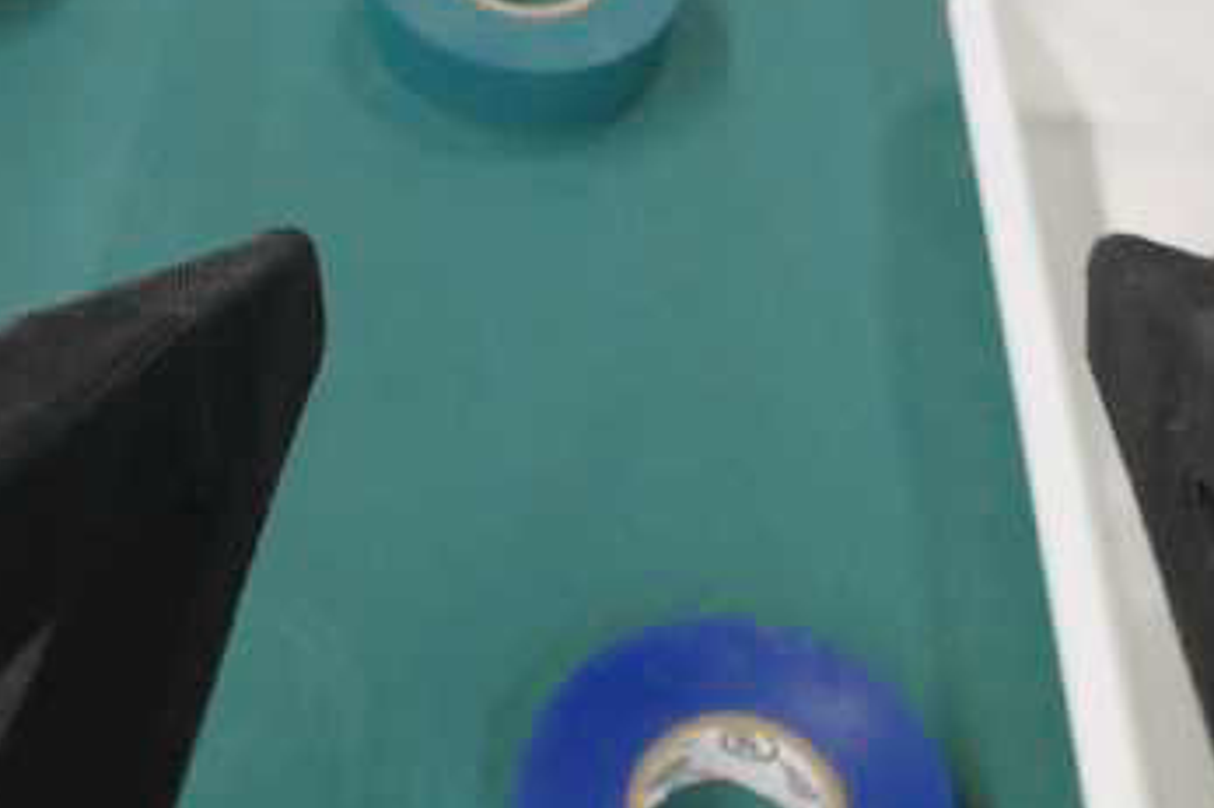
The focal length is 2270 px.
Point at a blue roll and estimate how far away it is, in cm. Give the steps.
Pixel: (680, 704)
Edge pixels: (519, 783), (949, 783)
Span in the image = 949 - 519 = 430 px
Physical span ≈ 7.0 cm
Distance = focal length * physical span / span in the image = 2270 * 7.0 / 430 = 37.0 cm
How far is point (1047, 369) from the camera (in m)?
0.412
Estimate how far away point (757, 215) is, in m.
0.473
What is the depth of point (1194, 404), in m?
0.132
